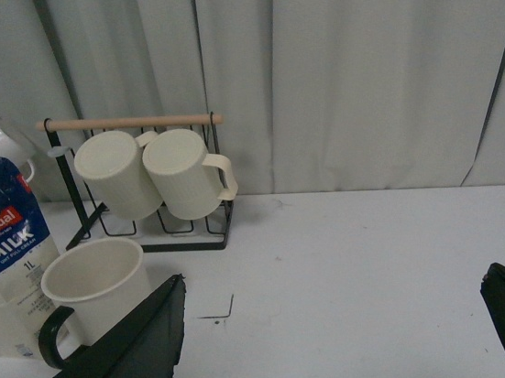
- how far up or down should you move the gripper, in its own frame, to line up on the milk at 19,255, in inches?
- Down: 5.6 in
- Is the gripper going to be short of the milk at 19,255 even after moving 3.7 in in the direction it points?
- Yes
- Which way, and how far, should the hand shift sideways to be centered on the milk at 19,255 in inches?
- Left: 10.0 in
